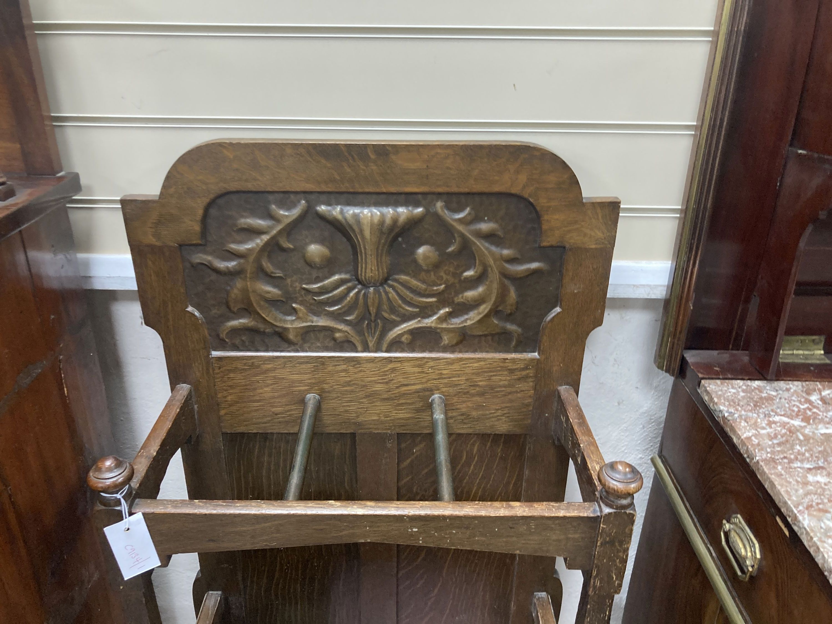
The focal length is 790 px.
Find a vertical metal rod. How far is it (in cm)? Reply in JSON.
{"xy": [302, 448], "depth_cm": 105.8}
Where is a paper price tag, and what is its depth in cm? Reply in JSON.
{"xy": [132, 546], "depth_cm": 89.9}
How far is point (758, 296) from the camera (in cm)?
111.8
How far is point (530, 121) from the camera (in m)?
1.096
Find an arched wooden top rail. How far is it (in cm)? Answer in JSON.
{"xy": [371, 175], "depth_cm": 101.4}
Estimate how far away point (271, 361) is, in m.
1.118
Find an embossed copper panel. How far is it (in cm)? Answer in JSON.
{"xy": [372, 272], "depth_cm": 106.9}
